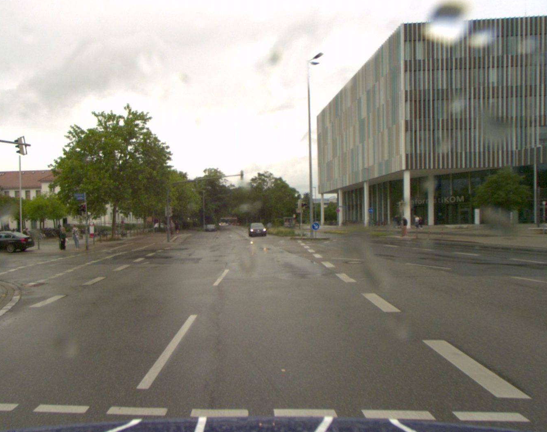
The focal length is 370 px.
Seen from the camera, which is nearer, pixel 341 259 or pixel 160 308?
pixel 160 308

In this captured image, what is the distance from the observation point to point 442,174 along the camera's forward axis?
64566mm

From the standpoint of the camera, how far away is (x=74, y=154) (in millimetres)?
31380

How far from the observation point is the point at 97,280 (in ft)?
35.8

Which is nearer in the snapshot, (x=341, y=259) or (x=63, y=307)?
(x=63, y=307)

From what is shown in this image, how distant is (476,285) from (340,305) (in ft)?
12.1

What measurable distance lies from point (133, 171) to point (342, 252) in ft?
64.4

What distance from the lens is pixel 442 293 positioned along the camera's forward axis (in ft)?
27.6

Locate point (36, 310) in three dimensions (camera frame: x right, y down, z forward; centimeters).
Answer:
(-506, 200, 706)

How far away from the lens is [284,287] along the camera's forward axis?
9.43 meters

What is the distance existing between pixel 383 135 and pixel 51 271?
57.0m

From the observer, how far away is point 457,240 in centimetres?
2869

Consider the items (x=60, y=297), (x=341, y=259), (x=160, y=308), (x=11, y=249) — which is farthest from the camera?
(x=11, y=249)

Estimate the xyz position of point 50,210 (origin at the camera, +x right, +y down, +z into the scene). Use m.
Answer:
(-28.08, -0.69, 42.25)

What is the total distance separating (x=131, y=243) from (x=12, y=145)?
1596 cm

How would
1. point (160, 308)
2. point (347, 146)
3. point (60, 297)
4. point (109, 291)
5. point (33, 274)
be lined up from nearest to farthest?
point (160, 308), point (60, 297), point (109, 291), point (33, 274), point (347, 146)

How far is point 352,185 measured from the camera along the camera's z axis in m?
81.7

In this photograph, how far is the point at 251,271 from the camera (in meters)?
12.4

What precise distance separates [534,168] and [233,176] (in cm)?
4355

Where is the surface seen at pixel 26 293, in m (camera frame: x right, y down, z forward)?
(-6.66, 2.09, 8.87)

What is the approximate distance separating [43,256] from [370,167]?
57.0m

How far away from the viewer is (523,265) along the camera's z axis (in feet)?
45.6

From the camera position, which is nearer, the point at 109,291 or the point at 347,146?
the point at 109,291
